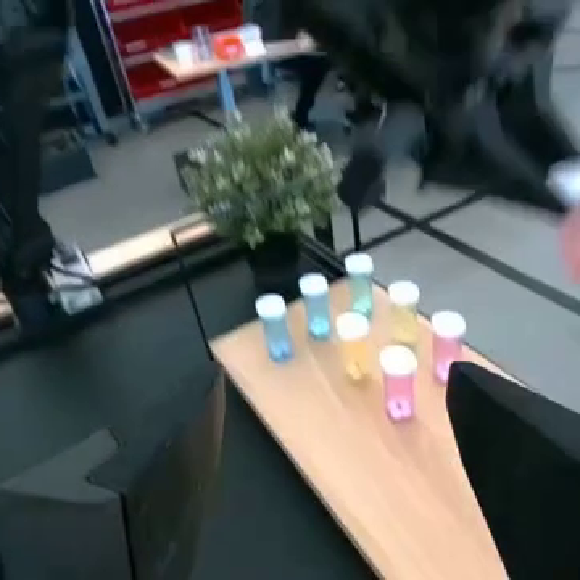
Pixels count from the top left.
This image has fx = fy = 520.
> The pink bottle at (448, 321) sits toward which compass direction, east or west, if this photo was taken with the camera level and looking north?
East
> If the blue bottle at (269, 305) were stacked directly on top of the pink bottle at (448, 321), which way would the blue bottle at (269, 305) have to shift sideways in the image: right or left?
Right
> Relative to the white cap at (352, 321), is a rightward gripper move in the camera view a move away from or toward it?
Toward
